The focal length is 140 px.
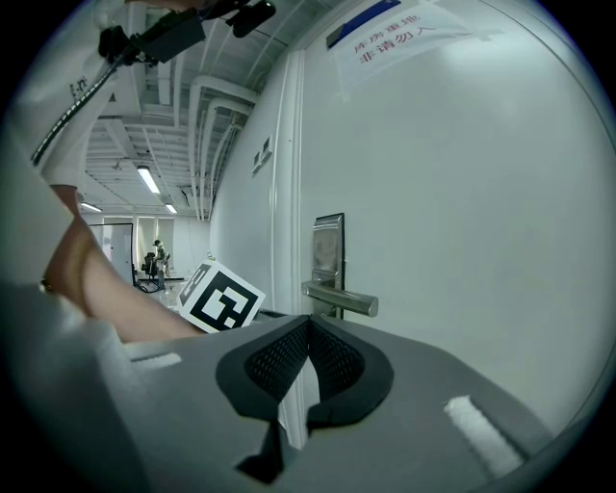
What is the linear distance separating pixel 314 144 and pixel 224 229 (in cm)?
137.3

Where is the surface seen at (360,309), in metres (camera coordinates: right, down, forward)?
(0.056, 0.071, 0.144)

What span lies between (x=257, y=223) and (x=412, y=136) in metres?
0.55

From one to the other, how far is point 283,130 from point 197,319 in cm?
49.7

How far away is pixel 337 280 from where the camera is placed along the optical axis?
24.4 centimetres

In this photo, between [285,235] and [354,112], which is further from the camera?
[285,235]

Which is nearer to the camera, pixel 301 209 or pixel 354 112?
pixel 354 112

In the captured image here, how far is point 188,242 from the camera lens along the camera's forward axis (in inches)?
137.49

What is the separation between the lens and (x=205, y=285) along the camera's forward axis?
0.409ft

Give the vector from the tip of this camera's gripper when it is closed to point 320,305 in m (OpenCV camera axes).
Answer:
(0.029, 0.069, 0.168)

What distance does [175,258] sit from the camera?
318.7 centimetres

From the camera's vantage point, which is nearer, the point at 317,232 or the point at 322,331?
the point at 322,331

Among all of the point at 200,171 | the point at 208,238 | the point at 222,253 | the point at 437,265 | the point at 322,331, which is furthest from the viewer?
the point at 208,238

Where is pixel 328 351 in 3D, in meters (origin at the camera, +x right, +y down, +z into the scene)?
(0.012, 0.068, 0.078)

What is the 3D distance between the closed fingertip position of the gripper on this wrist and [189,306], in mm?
109

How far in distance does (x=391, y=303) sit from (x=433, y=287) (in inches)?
2.39

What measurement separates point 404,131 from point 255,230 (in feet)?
1.86

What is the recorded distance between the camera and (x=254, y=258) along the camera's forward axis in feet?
1.93

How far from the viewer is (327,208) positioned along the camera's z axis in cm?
27.1

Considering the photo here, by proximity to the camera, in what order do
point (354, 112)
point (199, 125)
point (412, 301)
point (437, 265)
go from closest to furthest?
point (437, 265) → point (412, 301) → point (354, 112) → point (199, 125)

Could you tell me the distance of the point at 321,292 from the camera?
205mm

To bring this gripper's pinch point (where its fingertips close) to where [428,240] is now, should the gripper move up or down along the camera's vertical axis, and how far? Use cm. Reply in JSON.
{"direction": "up", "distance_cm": 5.8}

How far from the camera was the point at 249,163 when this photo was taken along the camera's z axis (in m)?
0.72

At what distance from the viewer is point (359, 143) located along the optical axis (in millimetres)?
211

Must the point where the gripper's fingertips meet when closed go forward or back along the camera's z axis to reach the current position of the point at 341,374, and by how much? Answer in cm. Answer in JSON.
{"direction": "back", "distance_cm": 4.0}

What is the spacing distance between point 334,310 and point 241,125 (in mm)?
1549

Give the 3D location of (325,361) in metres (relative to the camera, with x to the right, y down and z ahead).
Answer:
(0.011, 0.078, 0.081)
